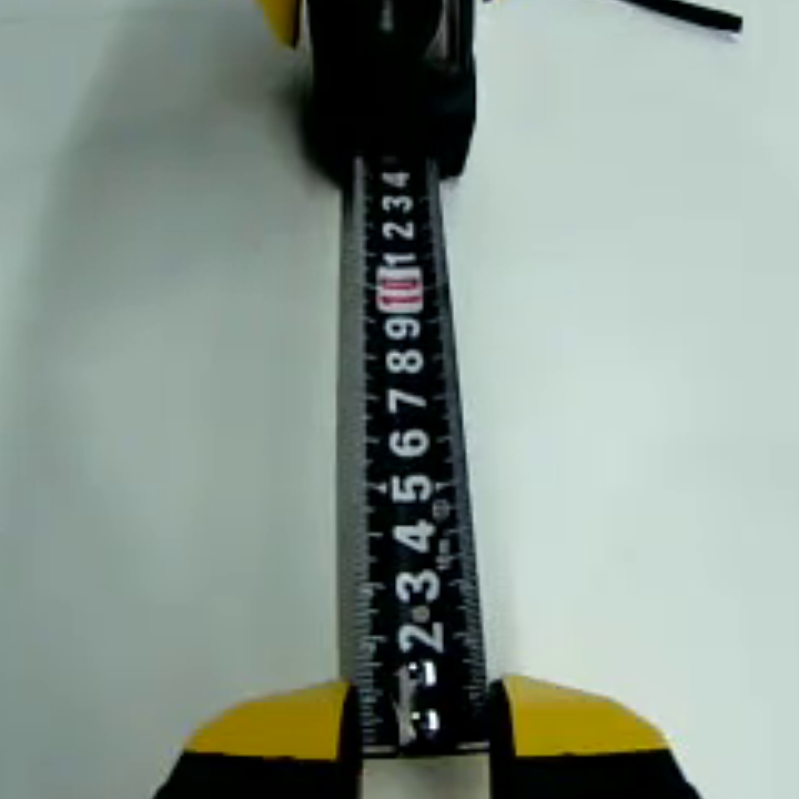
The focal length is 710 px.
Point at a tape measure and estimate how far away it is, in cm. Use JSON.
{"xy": [417, 664], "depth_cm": 11.8}
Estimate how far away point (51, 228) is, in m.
0.196
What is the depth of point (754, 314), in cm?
17.7
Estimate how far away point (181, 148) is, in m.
0.215
